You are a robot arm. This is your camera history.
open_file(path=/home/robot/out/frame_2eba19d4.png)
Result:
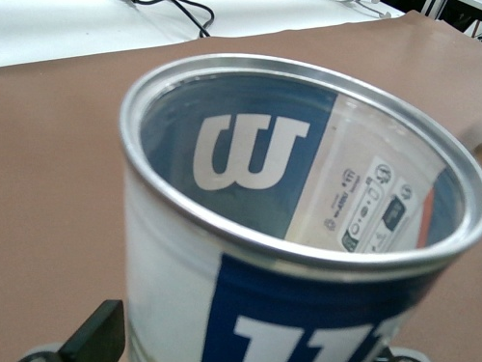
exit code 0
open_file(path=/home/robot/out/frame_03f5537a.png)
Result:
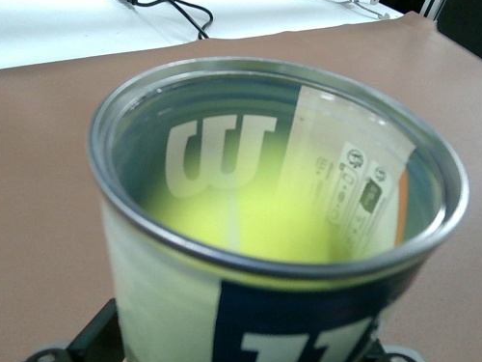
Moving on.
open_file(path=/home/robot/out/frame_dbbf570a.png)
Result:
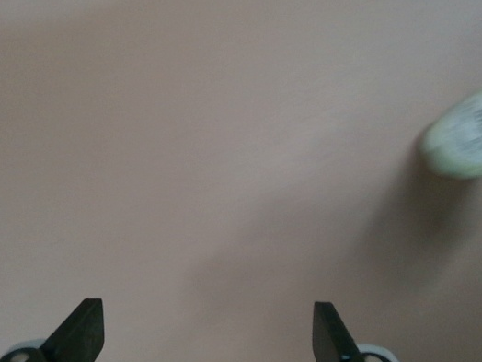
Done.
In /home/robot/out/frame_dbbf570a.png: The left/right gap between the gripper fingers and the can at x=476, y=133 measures 22 cm to the right.
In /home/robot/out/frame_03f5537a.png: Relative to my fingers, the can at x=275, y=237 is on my right.
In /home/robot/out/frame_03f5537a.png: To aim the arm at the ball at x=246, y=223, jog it 1 cm to the right and 5 cm up.
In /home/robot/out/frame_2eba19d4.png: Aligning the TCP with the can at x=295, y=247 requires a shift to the right.
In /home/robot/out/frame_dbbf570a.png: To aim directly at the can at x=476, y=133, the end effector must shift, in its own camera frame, up.
